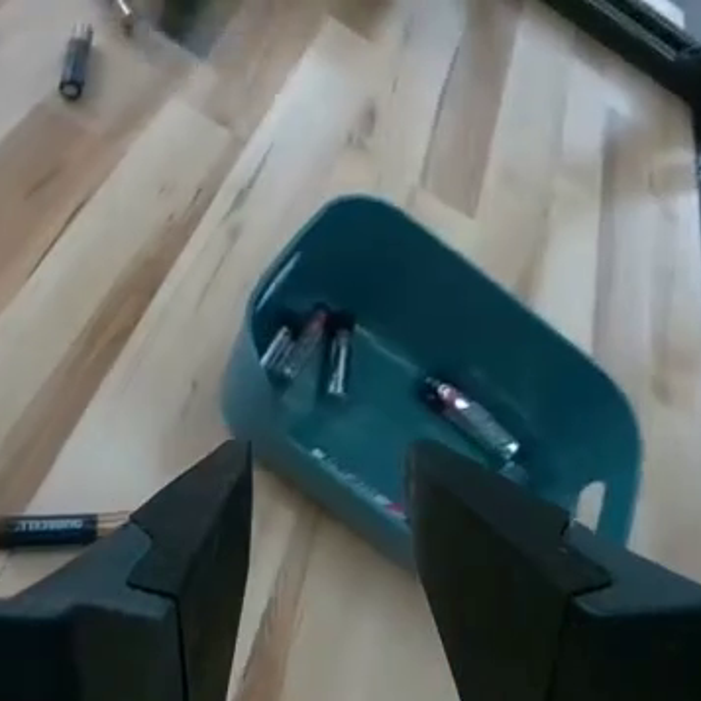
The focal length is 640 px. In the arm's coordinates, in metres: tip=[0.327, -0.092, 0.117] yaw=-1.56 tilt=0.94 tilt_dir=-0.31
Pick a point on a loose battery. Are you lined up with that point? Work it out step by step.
Loose battery: pixel (57, 529)
Spot straight below the gripper: (160, 596)
Offset right in the picture ~ -0.037 m
Offset up in the picture ~ 0.017 m
Picture right, in the arm's axes = (cos(yaw), sin(yaw)) = (cos(-1.56), sin(-1.56)) = (0.011, -1.000)
Picture up, in the arm's axes = (-sin(yaw), cos(yaw)) = (1.000, 0.011)
Move = offset right * picture right + offset up * picture up = -0.037 * (0.011, -1.000) + 0.017 * (1.000, 0.011) = (0.017, 0.037) m
Target = tip + move = (0.327, -0.092) + (0.017, 0.037) = (0.344, -0.055) m
Distance to move = sqrt(0.017**2 + 0.037**2) = 0.041 m
Lined up (within 0.02 m)? 0.041 >= 0.02, so no
